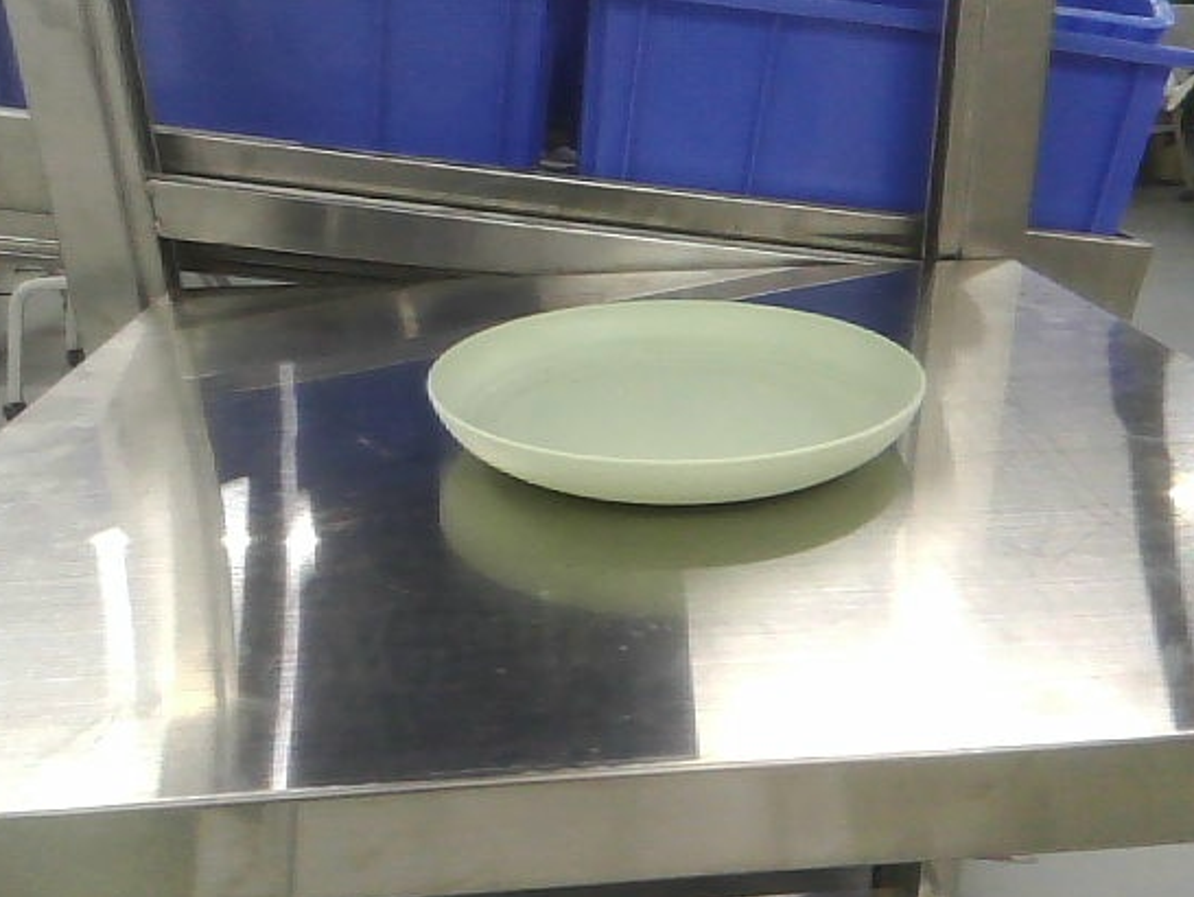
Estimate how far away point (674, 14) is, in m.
0.806
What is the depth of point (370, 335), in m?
0.806
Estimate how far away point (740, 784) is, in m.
0.290
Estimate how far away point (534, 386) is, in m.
0.549
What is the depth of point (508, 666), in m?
0.330
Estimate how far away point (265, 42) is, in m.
0.867
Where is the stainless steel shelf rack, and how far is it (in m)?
(165, 215), 0.754 m
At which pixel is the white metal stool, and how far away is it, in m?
(40, 281), 2.569 m
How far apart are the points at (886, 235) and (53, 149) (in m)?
0.603
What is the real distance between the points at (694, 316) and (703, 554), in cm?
21.2
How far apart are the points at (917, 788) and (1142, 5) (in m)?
0.809
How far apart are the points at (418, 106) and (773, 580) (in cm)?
64.1
